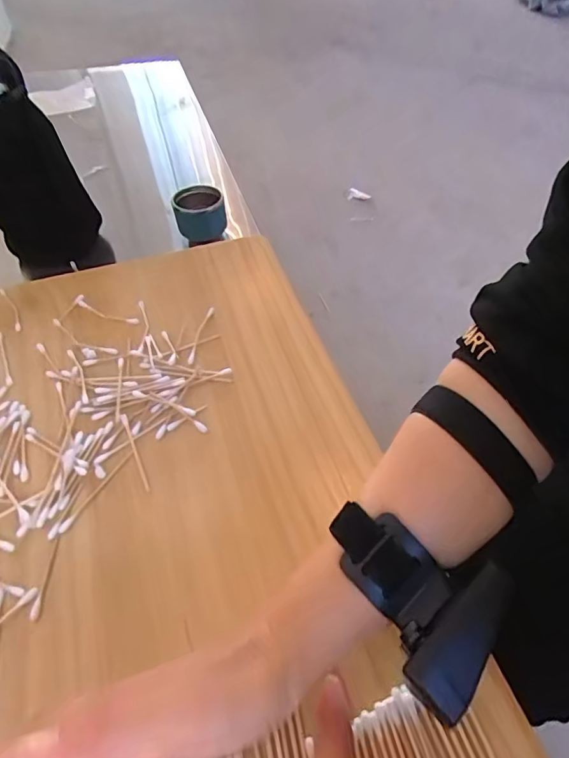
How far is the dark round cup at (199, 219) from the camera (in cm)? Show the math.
Opposite edges: (199, 185), (199, 245)
Real size ≈ 7.9 cm
Size in the image = 245 − 185 = 60 px
Focal length ≈ 490 px
Distance from the camera = focal length × real size ÷ size in the image = 490 × 7.9 ÷ 60 = 64.5 cm
